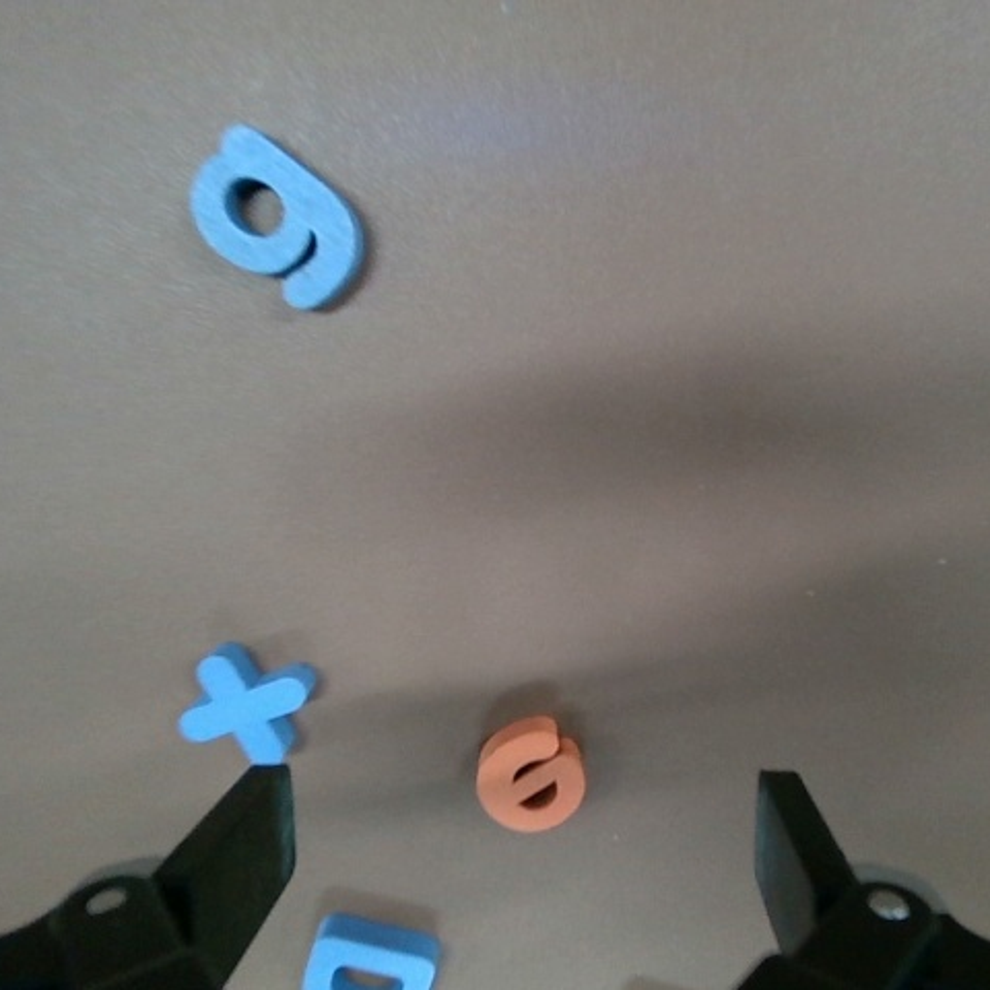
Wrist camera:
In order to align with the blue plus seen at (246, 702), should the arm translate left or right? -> Should be left.
